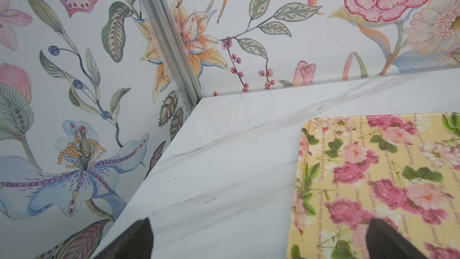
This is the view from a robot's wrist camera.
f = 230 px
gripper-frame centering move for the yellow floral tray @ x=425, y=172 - Right 177 mm, down 82 mm.
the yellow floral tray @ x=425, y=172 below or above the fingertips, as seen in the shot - Above.
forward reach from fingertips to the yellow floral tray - 123 mm.
